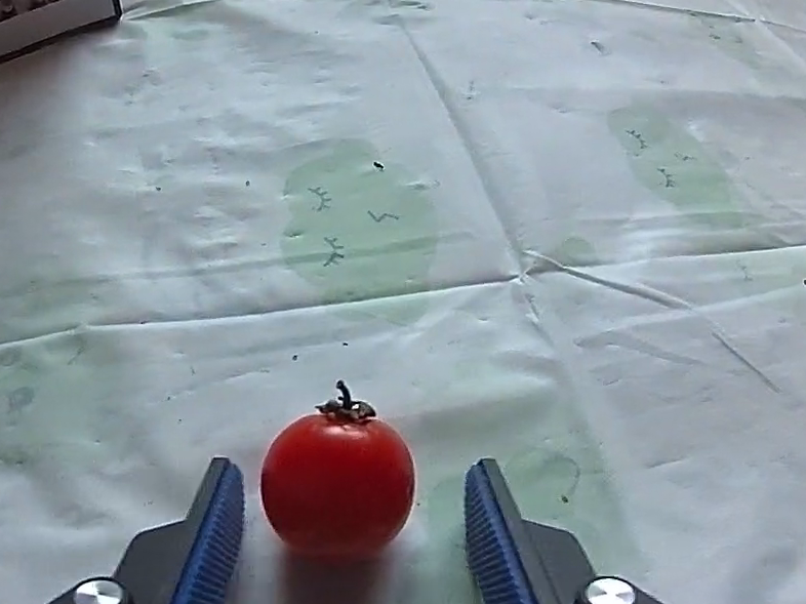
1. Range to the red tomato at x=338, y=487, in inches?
4 in
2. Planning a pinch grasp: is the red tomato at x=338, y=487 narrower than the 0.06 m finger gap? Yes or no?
Yes
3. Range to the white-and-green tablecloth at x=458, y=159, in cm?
20 cm
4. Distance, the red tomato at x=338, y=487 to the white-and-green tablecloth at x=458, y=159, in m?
0.12 m
